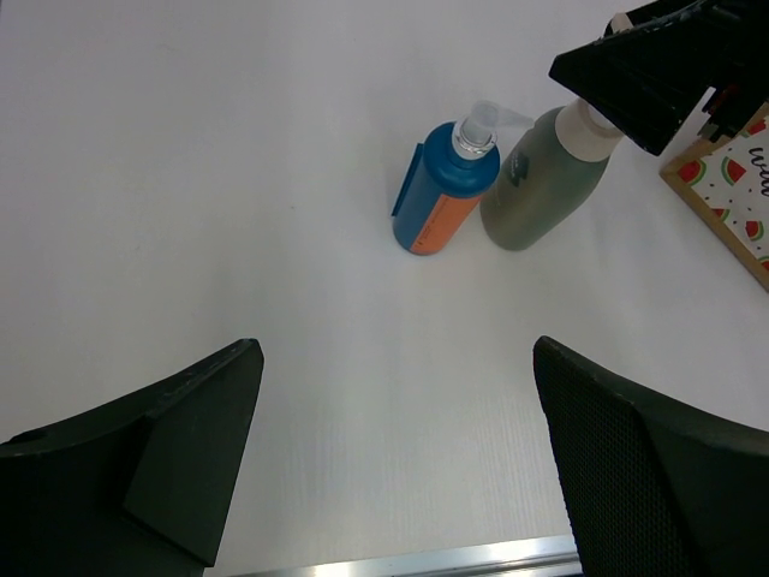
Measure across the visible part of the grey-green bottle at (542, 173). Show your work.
True span ≈ 6.8 cm
Edge pixels: (513, 150), (579, 204)
Span in pixels = sqrt((579 - 513)^2 + (204 - 150)^2) = 85 px
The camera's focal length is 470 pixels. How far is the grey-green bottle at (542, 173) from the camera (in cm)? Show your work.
Distance = focal length * true span / span in pixels = 470 * 6.8 / 85 = 37.6 cm
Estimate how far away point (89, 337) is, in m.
0.375
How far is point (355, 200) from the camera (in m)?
0.444
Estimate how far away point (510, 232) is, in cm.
42.6
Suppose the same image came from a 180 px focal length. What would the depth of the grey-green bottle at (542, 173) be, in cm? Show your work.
Distance = focal length * true span / span in pixels = 180 * 6.8 / 85 = 14.4 cm
